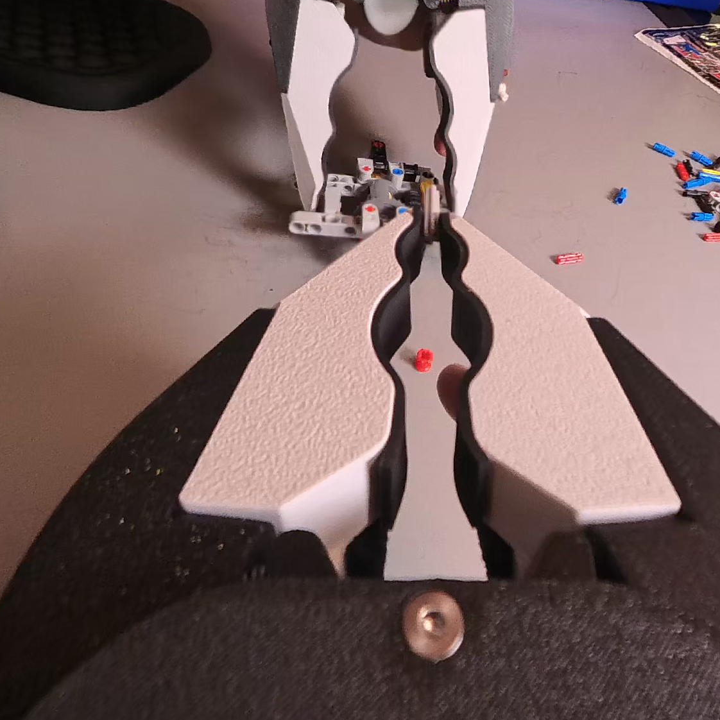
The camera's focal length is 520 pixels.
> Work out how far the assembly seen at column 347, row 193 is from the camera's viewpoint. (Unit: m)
roughly 0.253m
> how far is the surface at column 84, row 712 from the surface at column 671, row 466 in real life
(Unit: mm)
roughly 67mm
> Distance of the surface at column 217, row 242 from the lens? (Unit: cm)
roughly 26.4cm
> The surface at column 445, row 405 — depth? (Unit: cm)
roughly 22.1cm
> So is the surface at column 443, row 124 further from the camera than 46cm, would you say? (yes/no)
no
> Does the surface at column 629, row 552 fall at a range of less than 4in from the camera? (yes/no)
yes
